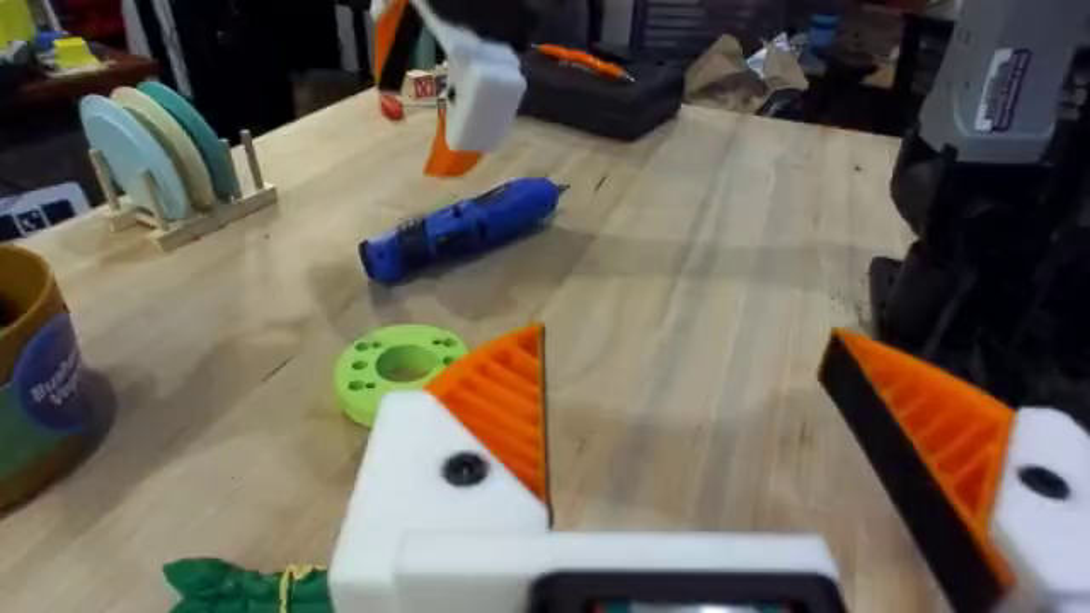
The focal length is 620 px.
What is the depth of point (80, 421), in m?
0.348
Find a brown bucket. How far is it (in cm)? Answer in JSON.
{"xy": [34, 401], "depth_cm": 30.9}
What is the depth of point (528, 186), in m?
0.574
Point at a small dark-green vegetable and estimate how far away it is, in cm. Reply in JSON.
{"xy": [239, 586], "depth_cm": 27.6}
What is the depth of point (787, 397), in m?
0.418
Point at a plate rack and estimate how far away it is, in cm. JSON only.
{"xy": [218, 217], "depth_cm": 57.2}
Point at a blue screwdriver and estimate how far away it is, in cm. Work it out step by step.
Position in the image: (460, 230)
Endpoints: (455, 203), (475, 254)
Span in the image = sqrt((475 - 455)**2 + (254 - 203)**2) = 55 px
True span ~ 4.7 cm
Depth = focal length * true span / span in the image = 620 * 4.7 / 55 = 53.0 cm
